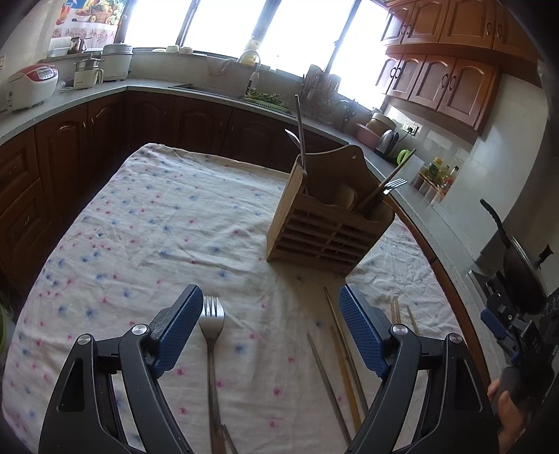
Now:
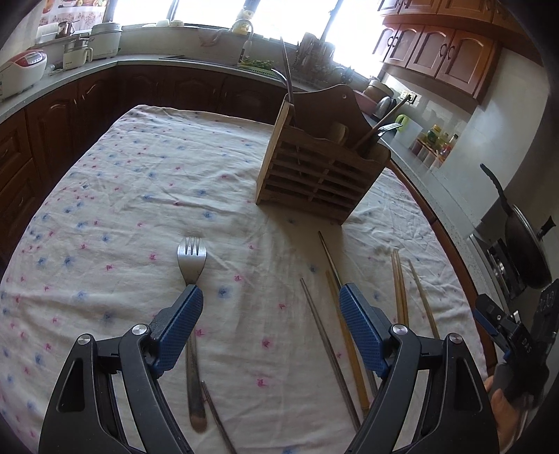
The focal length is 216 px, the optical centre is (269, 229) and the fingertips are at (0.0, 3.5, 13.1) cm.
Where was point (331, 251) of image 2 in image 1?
[335, 305]
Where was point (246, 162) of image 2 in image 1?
[256, 216]
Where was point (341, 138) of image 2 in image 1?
[349, 204]
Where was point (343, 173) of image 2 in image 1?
[349, 234]
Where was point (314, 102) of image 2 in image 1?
[324, 164]
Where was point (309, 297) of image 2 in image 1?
[314, 350]
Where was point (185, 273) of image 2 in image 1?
[206, 333]
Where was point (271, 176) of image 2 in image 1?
[282, 238]
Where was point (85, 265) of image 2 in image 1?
[108, 319]
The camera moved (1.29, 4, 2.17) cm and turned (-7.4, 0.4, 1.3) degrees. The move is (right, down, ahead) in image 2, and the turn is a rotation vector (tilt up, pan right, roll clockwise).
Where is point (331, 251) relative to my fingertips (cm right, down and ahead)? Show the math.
Match in image 1: (335, 305)
Lens distortion: too large to triangulate
Depth by eye ≈ 27.7 cm
Right of the camera ≈ 8.3 cm
Down from the camera ≈ 2.9 cm
Offset = (right, down, depth) - fingertips = (8.3, 2.9, 27.7) - (0.0, 3.5, 13.1) = (8.3, -0.6, 14.6) cm
Between the fingers? no
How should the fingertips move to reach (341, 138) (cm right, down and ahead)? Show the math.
Match in image 1: (349, 204)
Lens distortion: too large to triangulate
Depth by eye ≈ 22.3 cm
Right of the camera ≈ 8.3 cm
Down from the camera ≈ -10.4 cm
Offset = (right, down, depth) - fingertips = (8.3, -10.4, 22.3) - (0.0, 3.5, 13.1) = (8.3, -13.9, 9.2) cm
Between the fingers? no
